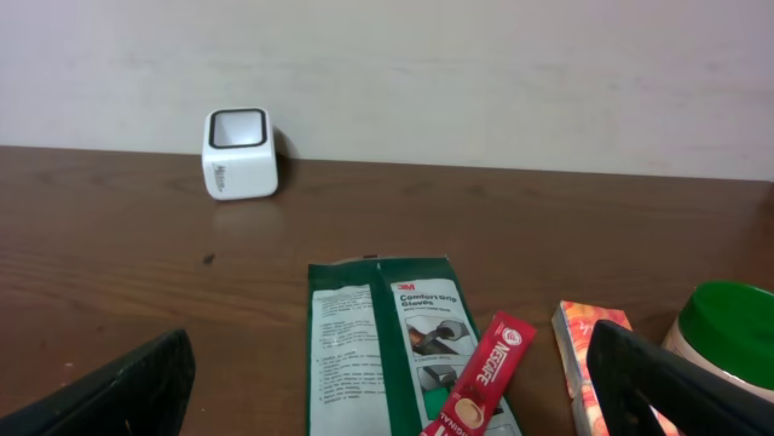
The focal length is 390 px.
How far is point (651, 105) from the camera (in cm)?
54.2
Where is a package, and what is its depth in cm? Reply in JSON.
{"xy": [393, 333], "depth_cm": 30.1}
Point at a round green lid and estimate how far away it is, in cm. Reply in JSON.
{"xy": [727, 315], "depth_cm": 23.2}
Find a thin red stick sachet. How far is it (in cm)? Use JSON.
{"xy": [479, 388], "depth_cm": 25.6}
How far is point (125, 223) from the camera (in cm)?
45.4
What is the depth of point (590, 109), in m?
0.551
